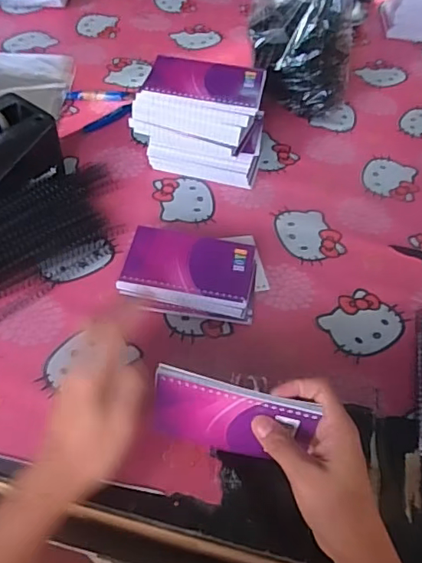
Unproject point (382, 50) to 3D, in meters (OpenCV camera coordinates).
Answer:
(0.306, -0.412, 0.926)

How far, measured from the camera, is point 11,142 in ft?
1.790

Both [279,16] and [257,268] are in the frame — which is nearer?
[257,268]

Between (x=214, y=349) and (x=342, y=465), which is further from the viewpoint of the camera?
(x=214, y=349)

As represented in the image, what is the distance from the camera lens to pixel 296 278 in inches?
22.77

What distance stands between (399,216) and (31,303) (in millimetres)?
451

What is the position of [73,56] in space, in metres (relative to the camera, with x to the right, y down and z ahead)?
(-0.223, -0.367, 0.841)

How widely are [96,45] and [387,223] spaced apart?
56.9 centimetres

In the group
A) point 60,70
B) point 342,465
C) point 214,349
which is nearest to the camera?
point 342,465

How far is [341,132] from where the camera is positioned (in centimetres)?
75.6

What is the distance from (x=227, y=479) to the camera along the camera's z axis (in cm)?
43.9

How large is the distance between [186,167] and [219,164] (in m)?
0.045

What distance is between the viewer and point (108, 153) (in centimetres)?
69.0

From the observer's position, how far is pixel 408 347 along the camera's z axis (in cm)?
52.7

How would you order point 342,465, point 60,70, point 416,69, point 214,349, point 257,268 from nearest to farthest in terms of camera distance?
point 342,465 < point 214,349 < point 257,268 < point 60,70 < point 416,69

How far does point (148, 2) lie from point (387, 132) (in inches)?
20.68

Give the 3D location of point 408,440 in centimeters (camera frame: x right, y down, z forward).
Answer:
(17.7, 14.3, 46.7)

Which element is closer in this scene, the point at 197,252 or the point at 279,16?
the point at 197,252

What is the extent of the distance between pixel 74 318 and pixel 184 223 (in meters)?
0.177

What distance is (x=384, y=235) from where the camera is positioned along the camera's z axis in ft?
2.078

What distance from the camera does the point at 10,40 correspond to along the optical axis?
0.844m

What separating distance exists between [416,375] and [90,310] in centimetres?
32.8

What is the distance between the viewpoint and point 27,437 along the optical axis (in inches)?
17.45
